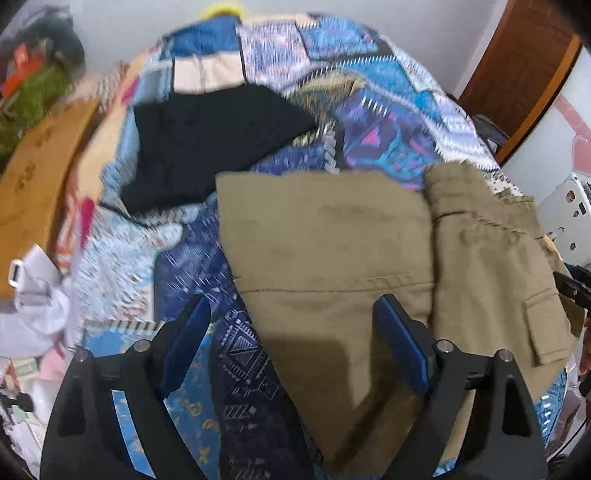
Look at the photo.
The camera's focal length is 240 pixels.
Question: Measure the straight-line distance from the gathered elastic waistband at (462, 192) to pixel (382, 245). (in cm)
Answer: 7.9 centimetres

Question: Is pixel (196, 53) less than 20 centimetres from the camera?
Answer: nope

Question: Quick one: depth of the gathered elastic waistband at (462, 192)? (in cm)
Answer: 13.4 centimetres

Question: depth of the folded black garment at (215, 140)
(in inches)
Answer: 11.8 inches

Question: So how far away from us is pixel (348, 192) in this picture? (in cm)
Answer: 13.7 centimetres

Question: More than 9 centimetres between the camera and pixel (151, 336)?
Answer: yep

